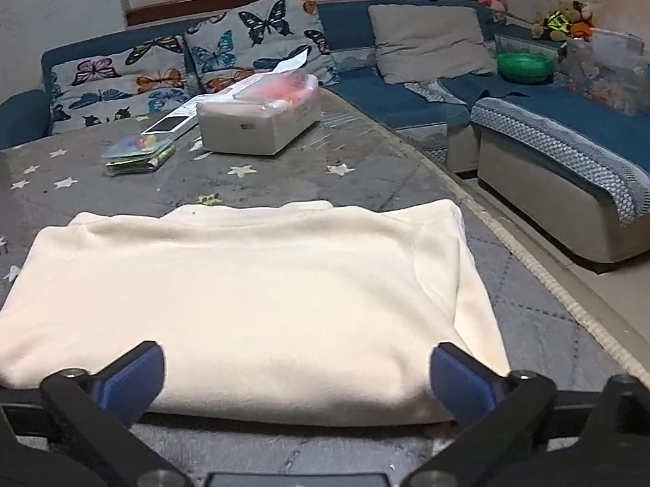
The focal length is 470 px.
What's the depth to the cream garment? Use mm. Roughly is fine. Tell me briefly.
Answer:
Close to 211 mm.
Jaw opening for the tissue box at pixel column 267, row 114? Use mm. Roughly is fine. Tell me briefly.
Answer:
That'd be about 70 mm.
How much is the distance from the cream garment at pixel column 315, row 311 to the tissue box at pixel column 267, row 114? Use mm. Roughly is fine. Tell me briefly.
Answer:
259 mm
